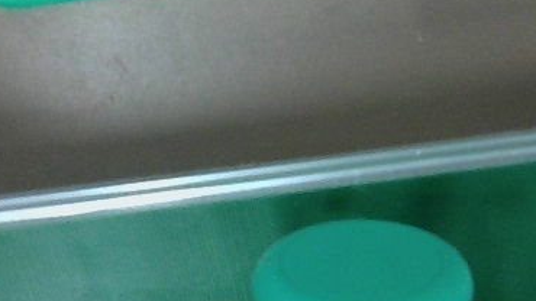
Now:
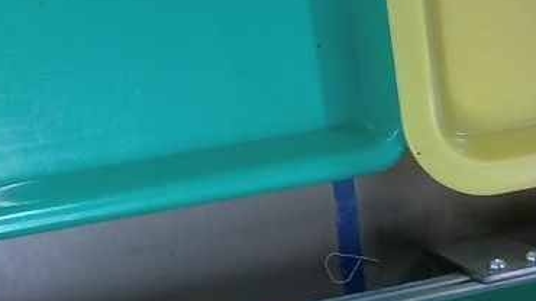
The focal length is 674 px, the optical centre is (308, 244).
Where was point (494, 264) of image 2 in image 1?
out of view
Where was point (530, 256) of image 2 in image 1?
out of view
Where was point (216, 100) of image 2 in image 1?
out of view
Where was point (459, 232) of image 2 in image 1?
out of view
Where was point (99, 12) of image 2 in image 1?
out of view
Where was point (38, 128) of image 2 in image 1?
out of view
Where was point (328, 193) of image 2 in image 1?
out of view
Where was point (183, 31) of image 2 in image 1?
out of view
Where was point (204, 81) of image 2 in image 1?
out of view
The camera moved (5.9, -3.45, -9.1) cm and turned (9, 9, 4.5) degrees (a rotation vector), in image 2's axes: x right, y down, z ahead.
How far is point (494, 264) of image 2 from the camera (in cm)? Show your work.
Same point in image 1: out of view, so can't triangulate
Depth ~ 25.4 cm
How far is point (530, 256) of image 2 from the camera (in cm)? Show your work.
Same point in image 1: out of view, so can't triangulate
Depth ~ 25.6 cm
